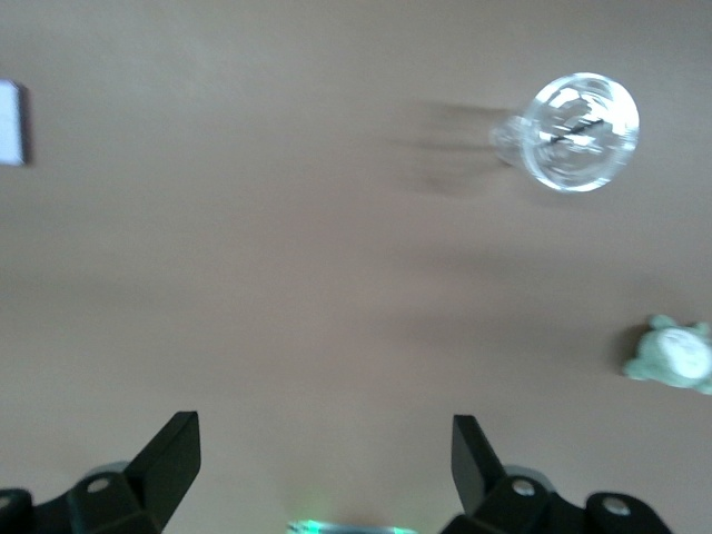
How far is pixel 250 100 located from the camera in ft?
1.572

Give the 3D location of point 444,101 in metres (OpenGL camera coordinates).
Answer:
(0.097, 0.190, -0.487)

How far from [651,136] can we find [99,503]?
615 millimetres

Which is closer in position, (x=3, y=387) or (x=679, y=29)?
(x=679, y=29)

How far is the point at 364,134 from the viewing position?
1.619 feet

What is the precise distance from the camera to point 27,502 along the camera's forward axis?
10.8 cm

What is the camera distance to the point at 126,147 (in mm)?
488

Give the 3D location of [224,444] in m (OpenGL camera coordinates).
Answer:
(-0.190, -0.248, -0.605)

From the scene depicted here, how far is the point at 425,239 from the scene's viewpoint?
1.746ft

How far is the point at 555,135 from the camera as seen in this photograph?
365mm

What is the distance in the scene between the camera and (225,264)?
530 millimetres

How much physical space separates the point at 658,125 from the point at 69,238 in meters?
0.715

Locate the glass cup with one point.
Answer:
(579,132)

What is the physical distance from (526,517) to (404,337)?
47.6 centimetres

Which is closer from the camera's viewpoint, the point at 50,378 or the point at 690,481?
the point at 50,378

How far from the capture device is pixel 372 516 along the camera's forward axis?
65.1 centimetres

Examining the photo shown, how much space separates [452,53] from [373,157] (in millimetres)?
141

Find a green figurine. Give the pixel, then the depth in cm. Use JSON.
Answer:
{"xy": [673, 354], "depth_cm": 52.4}

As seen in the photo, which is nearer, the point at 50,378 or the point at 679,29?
the point at 679,29
